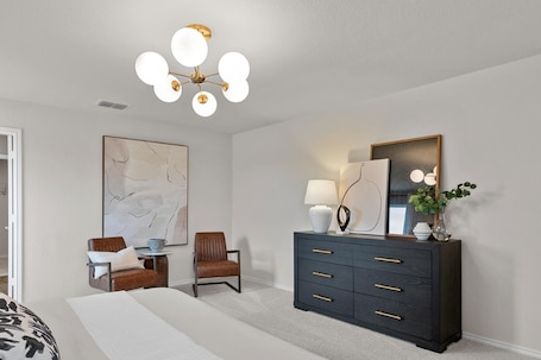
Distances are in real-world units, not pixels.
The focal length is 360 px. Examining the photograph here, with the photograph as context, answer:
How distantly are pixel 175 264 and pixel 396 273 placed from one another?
337 centimetres

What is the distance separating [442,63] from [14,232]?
475cm

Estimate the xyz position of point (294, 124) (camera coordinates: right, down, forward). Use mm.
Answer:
(337, -772, 5163)

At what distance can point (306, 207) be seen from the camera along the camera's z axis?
4.92 metres

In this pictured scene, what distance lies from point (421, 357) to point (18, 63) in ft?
13.6

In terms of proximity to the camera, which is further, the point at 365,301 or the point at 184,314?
the point at 365,301

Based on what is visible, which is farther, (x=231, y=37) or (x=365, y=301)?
(x=365, y=301)

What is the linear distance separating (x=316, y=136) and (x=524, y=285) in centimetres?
281

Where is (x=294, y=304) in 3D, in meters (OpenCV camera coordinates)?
(0.29, 1.50, 4.26)

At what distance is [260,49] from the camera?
289 centimetres

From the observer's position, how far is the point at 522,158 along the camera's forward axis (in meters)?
3.05

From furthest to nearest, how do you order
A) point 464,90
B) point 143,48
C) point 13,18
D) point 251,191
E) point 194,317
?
1. point 251,191
2. point 464,90
3. point 143,48
4. point 13,18
5. point 194,317

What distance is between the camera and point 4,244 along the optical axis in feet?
24.9

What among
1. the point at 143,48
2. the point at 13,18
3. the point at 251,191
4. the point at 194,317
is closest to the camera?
the point at 194,317

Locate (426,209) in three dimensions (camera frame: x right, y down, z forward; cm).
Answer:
(146, 28, 337)

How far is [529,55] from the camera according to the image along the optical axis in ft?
9.82

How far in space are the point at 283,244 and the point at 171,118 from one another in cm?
238

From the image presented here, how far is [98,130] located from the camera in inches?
190

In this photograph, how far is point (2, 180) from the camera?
7.41m

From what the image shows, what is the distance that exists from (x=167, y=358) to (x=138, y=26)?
6.92 feet

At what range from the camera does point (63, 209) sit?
4475 mm

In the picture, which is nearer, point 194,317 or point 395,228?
point 194,317

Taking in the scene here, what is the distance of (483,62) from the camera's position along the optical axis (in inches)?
124
